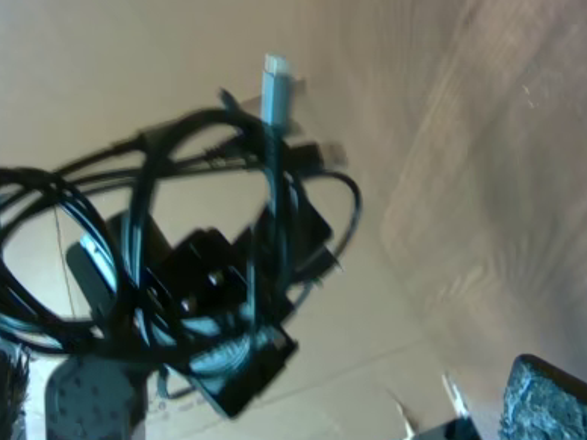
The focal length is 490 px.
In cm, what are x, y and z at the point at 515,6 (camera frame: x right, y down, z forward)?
(14.3, -13.8, 31.5)

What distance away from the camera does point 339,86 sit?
832mm

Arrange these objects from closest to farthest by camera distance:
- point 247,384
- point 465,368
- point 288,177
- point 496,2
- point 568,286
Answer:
point 288,177 → point 247,384 → point 496,2 → point 568,286 → point 465,368

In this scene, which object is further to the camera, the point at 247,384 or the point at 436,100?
the point at 436,100

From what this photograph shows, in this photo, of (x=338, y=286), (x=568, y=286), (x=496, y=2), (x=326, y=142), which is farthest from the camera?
(x=326, y=142)

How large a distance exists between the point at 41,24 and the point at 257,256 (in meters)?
0.66

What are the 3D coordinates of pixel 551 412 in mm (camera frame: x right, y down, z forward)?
(42, 31, 83)

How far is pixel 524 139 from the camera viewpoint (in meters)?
0.37

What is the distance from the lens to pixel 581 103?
0.982 ft

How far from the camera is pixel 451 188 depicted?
1.805ft

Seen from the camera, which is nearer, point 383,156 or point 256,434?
point 383,156

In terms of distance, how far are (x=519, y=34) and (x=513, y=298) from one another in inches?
11.61

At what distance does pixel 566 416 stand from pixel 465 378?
86.2 centimetres

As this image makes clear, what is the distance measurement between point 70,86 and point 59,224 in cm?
41.4

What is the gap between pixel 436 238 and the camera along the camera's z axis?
684 mm

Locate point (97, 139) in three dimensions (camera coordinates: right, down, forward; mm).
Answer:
(-416, -170, 1014)

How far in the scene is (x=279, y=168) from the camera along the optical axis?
21.6cm

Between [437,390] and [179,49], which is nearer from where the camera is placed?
[179,49]

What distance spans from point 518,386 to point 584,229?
30.6 cm

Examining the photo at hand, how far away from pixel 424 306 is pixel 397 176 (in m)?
0.32

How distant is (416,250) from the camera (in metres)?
0.81

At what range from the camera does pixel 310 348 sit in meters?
1.01

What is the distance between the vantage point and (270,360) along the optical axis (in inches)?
11.93
